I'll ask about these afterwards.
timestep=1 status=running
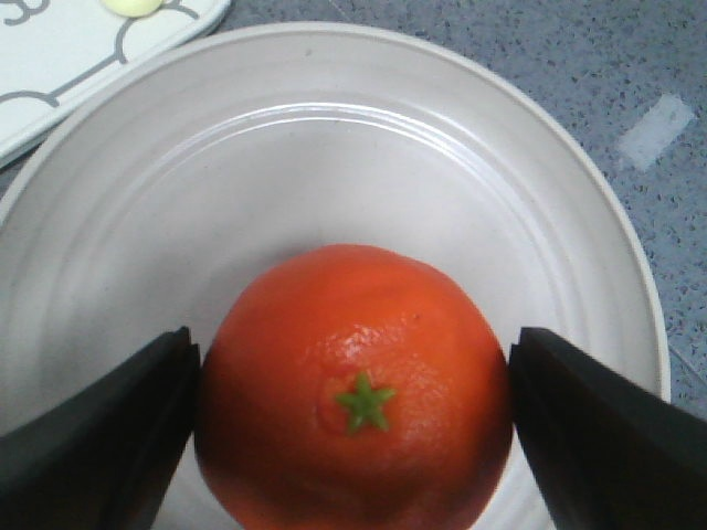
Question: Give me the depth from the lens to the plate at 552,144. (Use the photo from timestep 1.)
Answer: about 181 mm

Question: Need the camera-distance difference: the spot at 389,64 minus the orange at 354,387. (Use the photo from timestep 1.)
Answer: about 87 mm

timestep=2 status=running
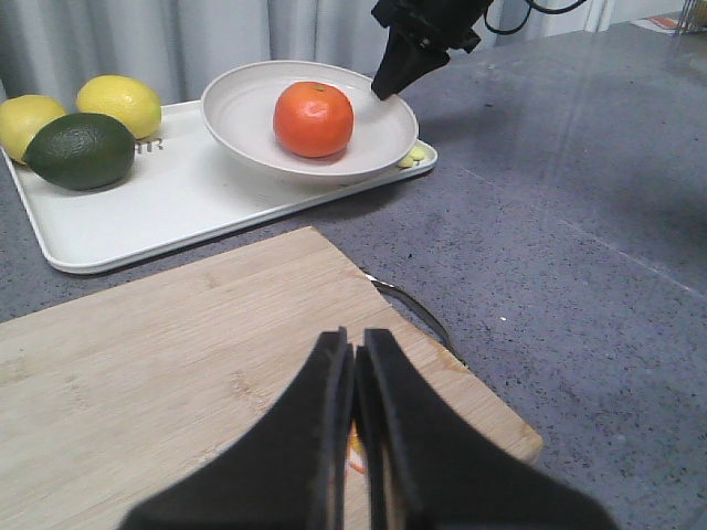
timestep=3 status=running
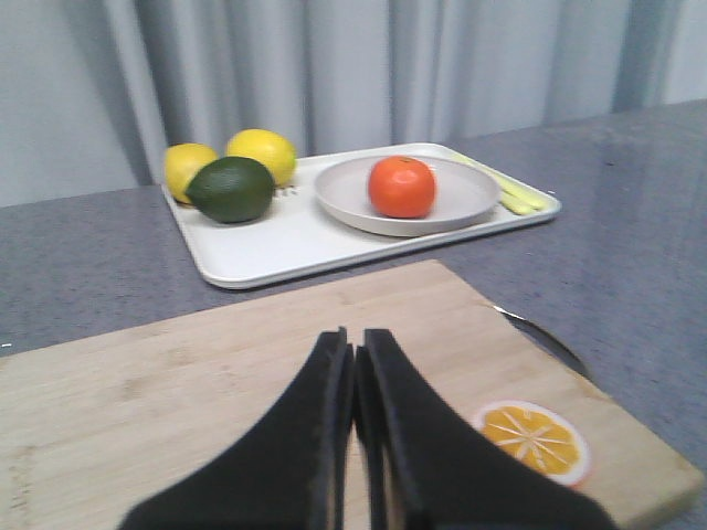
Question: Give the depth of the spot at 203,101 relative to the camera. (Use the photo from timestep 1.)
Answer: about 169 mm

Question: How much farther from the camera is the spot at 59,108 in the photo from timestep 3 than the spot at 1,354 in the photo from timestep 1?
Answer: 434 mm

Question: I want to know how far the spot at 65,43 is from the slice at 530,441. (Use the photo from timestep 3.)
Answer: about 556 mm

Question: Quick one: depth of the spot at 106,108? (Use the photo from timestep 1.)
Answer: about 153 mm

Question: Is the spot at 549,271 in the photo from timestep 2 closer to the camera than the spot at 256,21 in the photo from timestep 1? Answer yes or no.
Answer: no

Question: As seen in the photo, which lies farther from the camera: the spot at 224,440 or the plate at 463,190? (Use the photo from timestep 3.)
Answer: the plate at 463,190

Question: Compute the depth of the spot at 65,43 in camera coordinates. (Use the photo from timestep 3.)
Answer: about 550 mm

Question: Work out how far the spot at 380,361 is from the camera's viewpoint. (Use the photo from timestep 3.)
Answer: about 105 mm

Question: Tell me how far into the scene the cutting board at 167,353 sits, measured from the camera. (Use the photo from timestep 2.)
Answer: about 324 mm

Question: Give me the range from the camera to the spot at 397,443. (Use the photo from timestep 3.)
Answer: about 74 mm

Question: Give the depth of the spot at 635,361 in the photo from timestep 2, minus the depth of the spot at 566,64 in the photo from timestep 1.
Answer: 136 mm

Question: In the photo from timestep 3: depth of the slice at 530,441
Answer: about 281 mm

